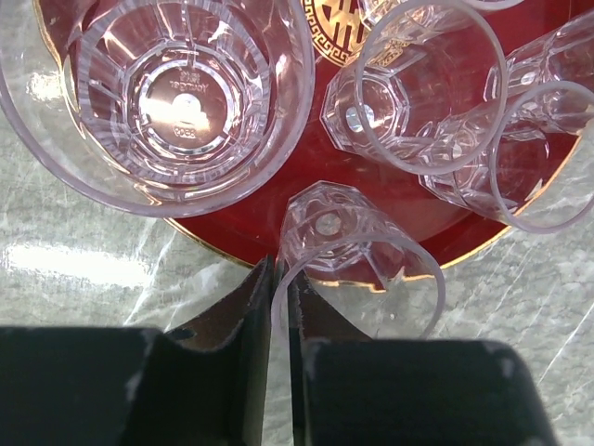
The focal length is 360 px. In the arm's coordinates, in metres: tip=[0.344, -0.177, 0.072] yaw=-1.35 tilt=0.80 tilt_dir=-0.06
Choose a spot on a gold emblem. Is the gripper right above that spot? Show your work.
Gold emblem: pixel (339, 32)
Spot straight below the gripper: (261, 248)
Offset right in the image ≈ 0.042 m
Offset up in the image ≈ 0.115 m
Image right, in the arm's axes = (cos(yaw), sin(yaw)) = (cos(-1.35), sin(-1.35)) = (0.219, -0.976)
Image up, in the arm's axes = (-sin(yaw), cos(yaw)) = (0.976, 0.219)
Move = offset right · image right + offset up · image up = 0.042 · (0.219, -0.976) + 0.115 · (0.976, 0.219) = (0.121, -0.016) m
Target = tip + move = (0.344, -0.177) + (0.121, -0.016) = (0.465, -0.193) m
Distance to move = √(0.121² + (-0.016)²) = 0.122 m
Lined up (within 0.02 m)? 0.122 ≥ 0.02, so no
